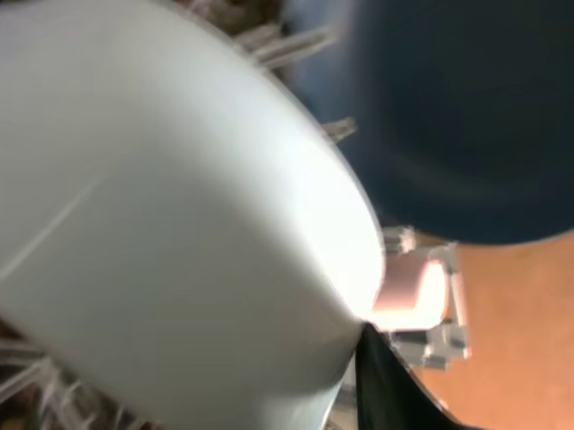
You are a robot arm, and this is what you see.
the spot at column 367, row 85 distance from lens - 25 centimetres.
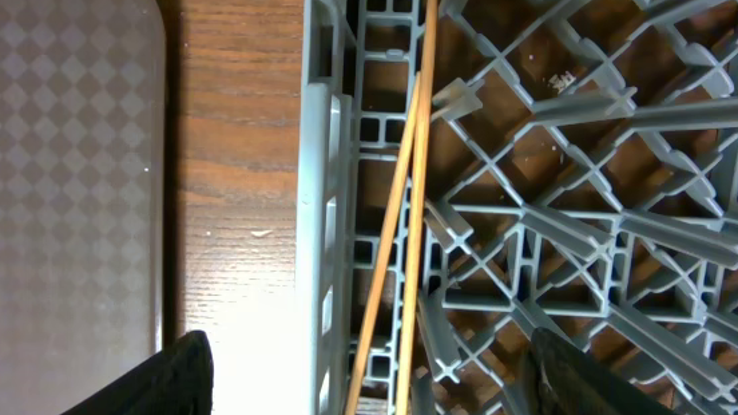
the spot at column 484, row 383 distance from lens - 27 centimetres.
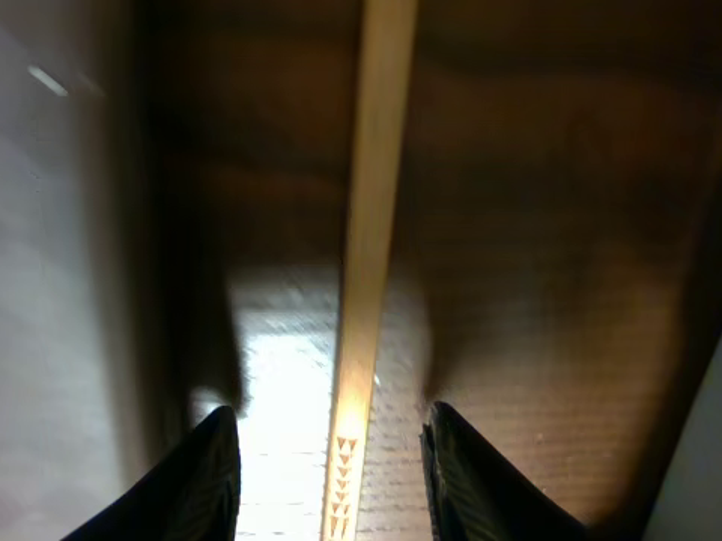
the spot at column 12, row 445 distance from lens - 10 centimetres.
